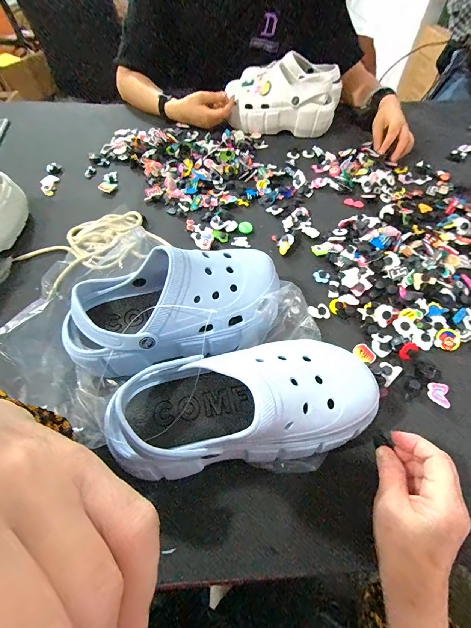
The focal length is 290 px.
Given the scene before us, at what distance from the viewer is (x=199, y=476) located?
29.5 cm

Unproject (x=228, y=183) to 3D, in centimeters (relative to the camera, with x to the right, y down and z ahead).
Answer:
(-1.3, -26.0, 57.8)

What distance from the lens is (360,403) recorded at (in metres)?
0.26

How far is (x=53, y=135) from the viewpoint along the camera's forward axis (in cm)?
83.5

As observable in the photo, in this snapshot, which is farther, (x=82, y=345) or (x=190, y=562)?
(x=82, y=345)

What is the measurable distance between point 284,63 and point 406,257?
555 millimetres

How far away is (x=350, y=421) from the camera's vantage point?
0.26 meters

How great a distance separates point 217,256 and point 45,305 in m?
0.20

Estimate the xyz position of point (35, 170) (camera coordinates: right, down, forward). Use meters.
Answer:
(-0.570, -0.409, 0.828)

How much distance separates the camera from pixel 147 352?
0.32 metres

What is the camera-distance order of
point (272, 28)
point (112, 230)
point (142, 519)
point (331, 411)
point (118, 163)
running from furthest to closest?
1. point (272, 28)
2. point (118, 163)
3. point (112, 230)
4. point (331, 411)
5. point (142, 519)

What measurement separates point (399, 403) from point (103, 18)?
205.7cm

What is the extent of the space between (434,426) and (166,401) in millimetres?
296

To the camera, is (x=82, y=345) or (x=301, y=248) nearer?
(x=82, y=345)

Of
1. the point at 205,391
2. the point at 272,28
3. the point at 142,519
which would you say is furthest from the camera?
the point at 272,28

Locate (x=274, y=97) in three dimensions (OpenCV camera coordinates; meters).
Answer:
(0.086, -0.477, 0.638)

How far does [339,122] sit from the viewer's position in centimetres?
69.5

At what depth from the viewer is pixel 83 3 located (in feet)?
4.02

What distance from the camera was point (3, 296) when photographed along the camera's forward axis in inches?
17.32

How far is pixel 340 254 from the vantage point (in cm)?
46.4

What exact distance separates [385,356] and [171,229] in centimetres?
39.4

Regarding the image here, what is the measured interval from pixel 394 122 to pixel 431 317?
47.7cm

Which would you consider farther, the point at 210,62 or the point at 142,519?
the point at 210,62
